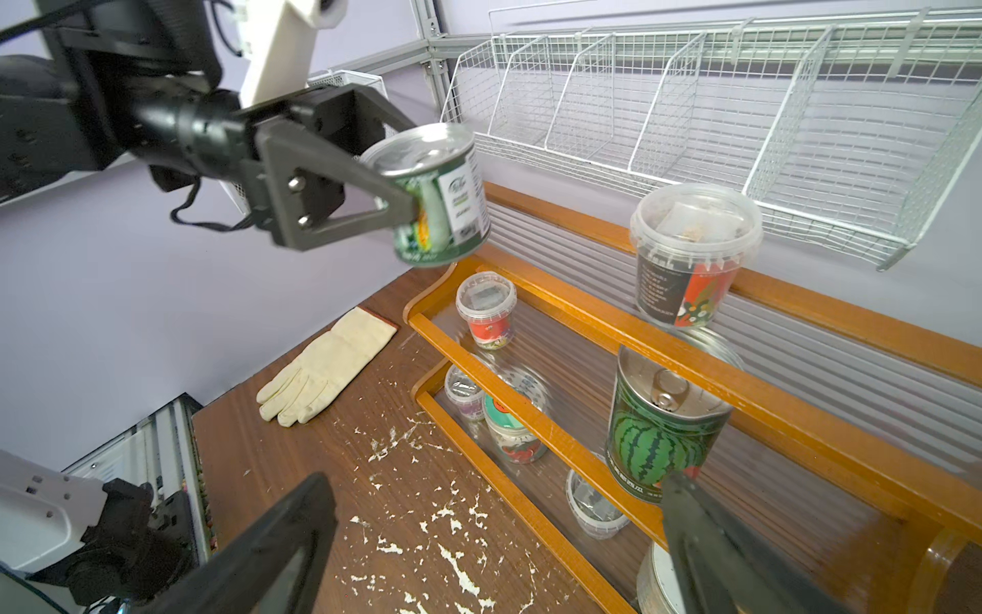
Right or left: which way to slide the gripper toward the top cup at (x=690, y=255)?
It's right for the top cup at (x=690, y=255).
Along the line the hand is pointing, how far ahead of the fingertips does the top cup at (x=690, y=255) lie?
11.6 centimetres or so.
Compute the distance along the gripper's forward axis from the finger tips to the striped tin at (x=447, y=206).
Around 13.9 centimetres forward.
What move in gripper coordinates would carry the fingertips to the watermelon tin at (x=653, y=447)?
Shift 10.6 centimetres to the right, 9.8 centimetres down and 10.3 centimetres forward.
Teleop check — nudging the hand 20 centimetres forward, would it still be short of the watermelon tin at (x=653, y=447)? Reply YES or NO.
NO.
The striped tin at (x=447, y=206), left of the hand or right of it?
Pretty sure it's left.
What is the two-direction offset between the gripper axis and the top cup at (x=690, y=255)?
The sideways and vertical offset from the gripper's axis to the top cup at (x=690, y=255) is 10.6 centimetres to the right and 2.4 centimetres up.
